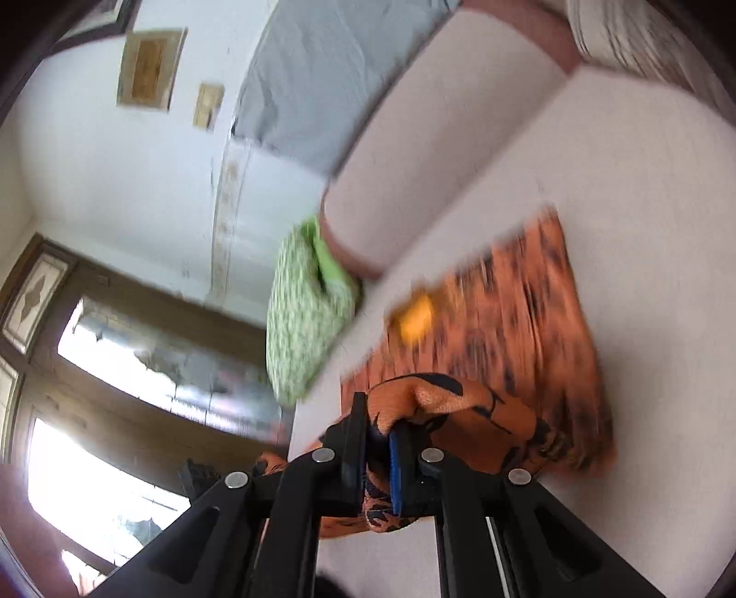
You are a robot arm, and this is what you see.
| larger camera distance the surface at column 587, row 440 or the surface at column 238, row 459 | The surface at column 238, row 459 |
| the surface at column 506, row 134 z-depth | 351 millimetres |
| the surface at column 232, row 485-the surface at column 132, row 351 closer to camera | The surface at column 232, row 485 |
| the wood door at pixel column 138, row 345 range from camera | 931 millimetres |
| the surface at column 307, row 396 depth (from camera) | 821 millimetres |
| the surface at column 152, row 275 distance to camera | 1045 millimetres |
